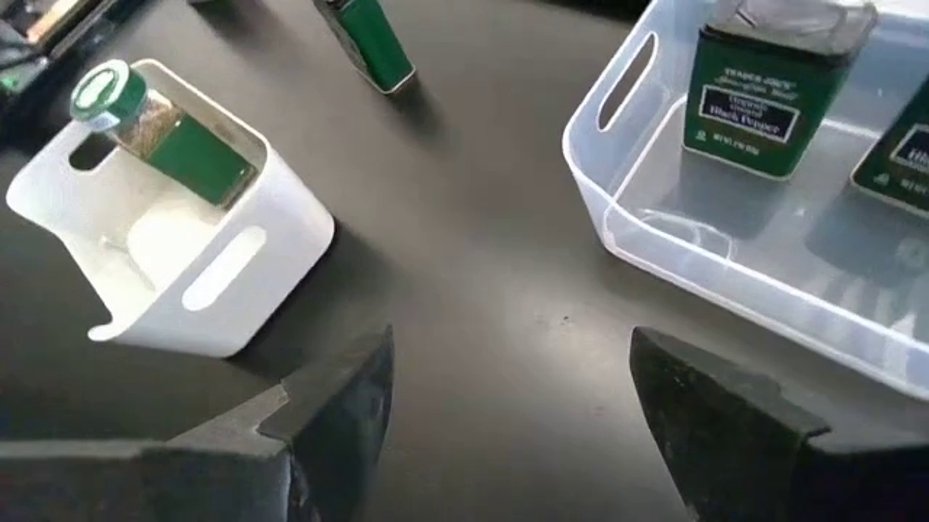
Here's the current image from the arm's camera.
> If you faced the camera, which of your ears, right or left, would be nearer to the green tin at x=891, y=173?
left
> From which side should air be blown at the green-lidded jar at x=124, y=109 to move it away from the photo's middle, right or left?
right
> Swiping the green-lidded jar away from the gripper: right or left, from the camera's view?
left
